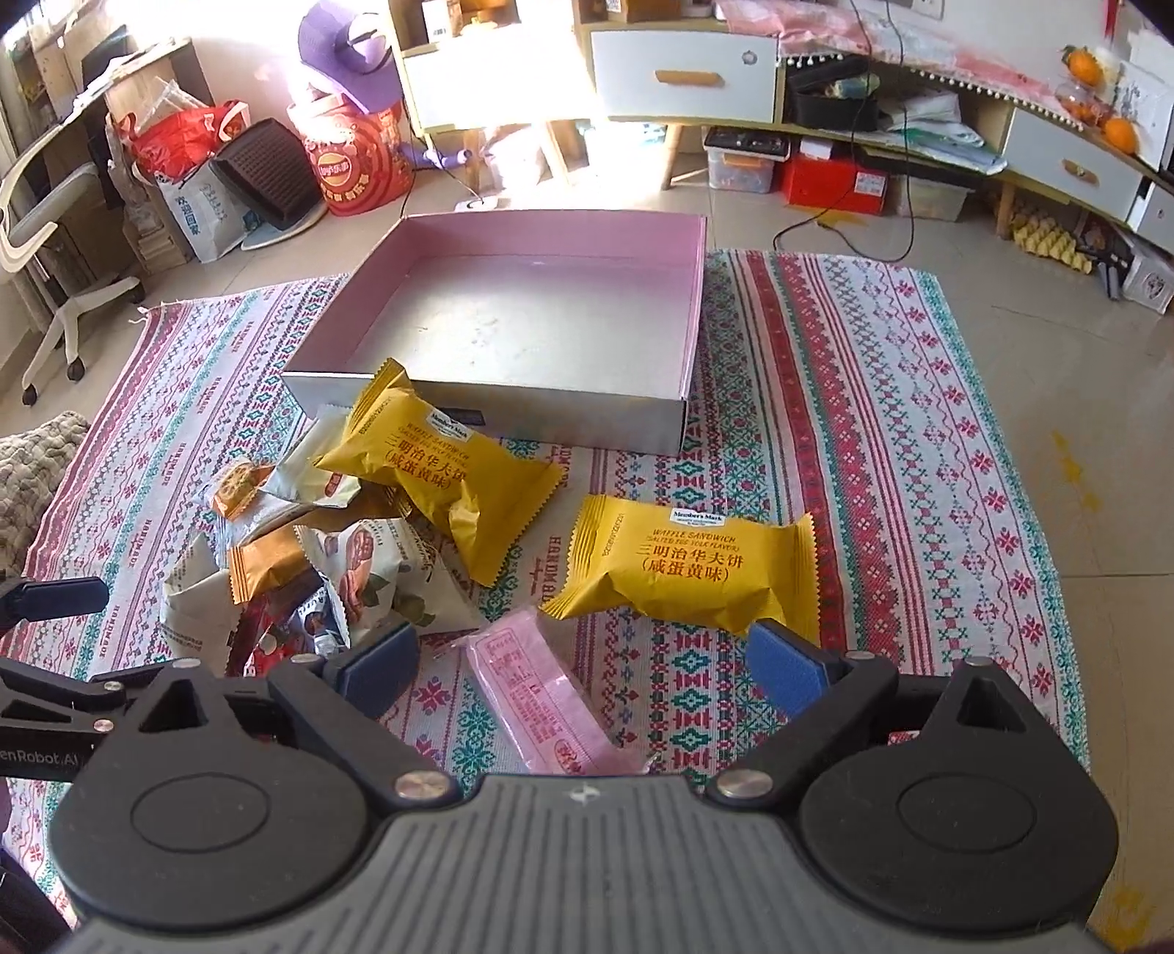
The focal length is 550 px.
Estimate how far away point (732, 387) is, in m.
0.321
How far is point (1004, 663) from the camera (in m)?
0.208
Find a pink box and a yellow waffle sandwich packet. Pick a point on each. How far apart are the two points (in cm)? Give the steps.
Pink box: pixel (552, 326), depth: about 36.8 cm
Yellow waffle sandwich packet: pixel (679, 564), depth: about 21.2 cm
Difference across the image: about 15.8 cm
Depth difference = 36.8 - 21.2 = 15.6 cm
Distance = sqrt(difference across the image^2 + depth difference^2) = sqrt(15.8^2 + 15.6^2) = 22.2 cm
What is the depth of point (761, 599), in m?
0.203
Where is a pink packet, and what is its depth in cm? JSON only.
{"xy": [540, 707], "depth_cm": 20.5}
